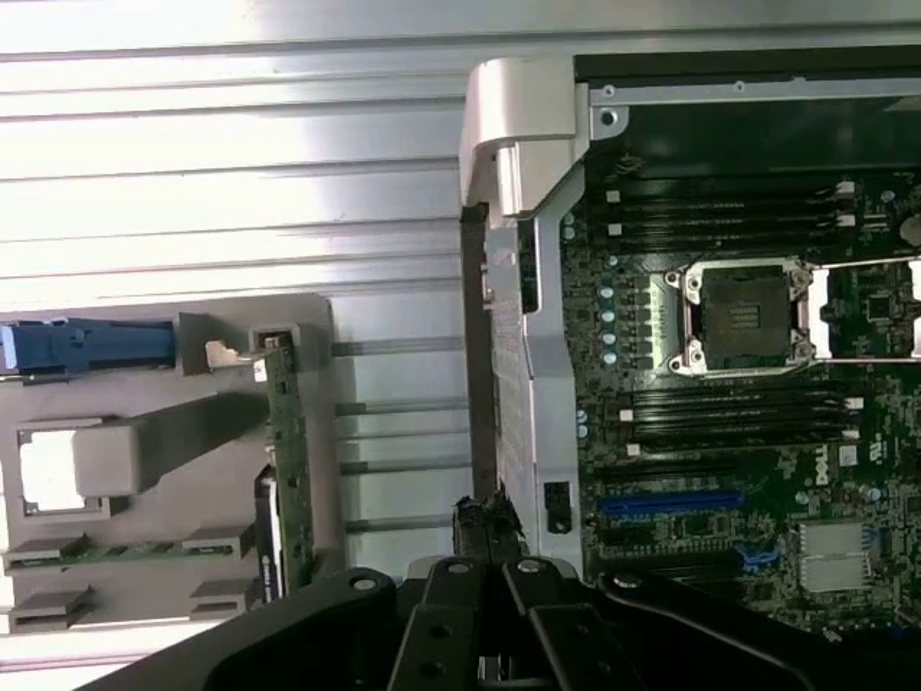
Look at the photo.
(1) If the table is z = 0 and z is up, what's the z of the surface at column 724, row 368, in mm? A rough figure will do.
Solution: 15
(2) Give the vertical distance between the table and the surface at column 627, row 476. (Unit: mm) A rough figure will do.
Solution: 18
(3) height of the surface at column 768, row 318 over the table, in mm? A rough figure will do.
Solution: 16
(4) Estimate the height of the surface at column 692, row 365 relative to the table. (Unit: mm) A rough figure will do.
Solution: 18
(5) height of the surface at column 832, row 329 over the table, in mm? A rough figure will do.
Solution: 16
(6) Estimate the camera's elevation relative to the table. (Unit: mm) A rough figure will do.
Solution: 376
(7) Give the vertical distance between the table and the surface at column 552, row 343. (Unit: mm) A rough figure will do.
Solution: 154
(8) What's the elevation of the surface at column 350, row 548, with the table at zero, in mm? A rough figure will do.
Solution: 0
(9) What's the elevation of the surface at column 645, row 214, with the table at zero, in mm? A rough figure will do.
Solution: 18
